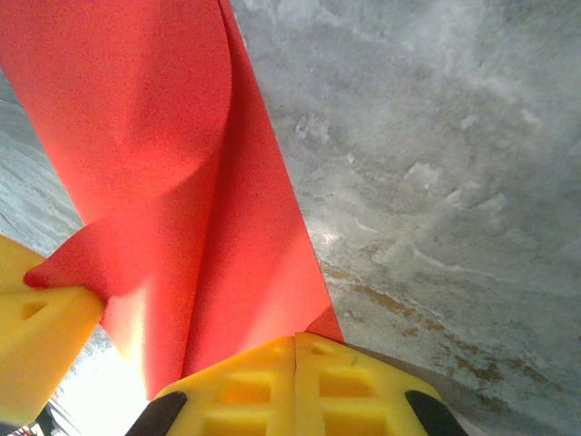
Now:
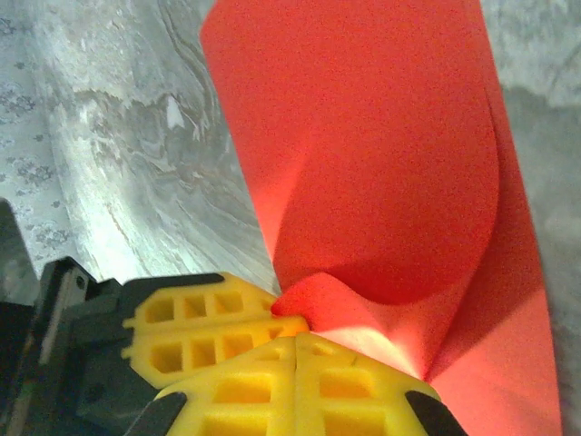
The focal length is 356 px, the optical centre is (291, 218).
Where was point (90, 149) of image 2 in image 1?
out of view
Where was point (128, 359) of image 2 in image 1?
out of view
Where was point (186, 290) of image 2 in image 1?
out of view
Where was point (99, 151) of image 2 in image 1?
out of view
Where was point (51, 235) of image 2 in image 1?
out of view
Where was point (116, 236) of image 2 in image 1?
out of view
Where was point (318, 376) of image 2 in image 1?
on the gripper
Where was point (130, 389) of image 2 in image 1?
out of view
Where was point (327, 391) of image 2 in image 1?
on the gripper
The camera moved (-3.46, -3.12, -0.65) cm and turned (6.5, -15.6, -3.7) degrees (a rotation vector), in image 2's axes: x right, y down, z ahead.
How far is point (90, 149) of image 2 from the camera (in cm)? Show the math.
Match in image 1: out of view, so can't triangulate
Depth: about 37.1 cm
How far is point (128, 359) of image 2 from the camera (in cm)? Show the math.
Match in image 1: out of view, so can't triangulate
Depth: about 11.6 cm
